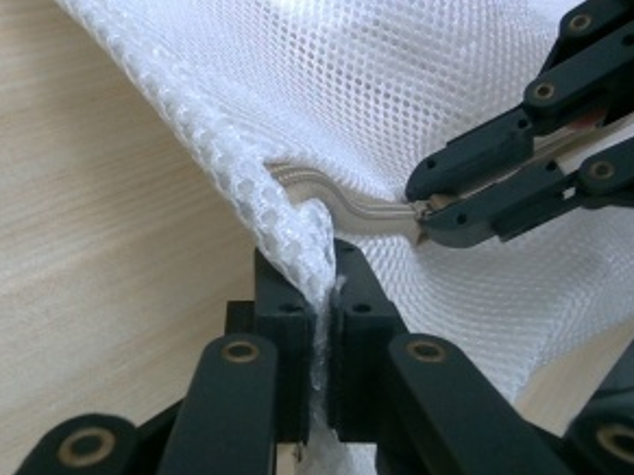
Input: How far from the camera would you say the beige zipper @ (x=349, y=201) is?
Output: About 14.2cm from the camera.
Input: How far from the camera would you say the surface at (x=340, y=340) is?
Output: About 8.0cm from the camera.
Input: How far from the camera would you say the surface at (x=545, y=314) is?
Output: About 18.9cm from the camera.
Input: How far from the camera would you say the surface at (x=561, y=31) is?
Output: About 15.5cm from the camera.
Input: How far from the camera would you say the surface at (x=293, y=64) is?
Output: About 19.1cm from the camera.
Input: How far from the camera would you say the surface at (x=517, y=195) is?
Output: About 14.3cm from the camera.
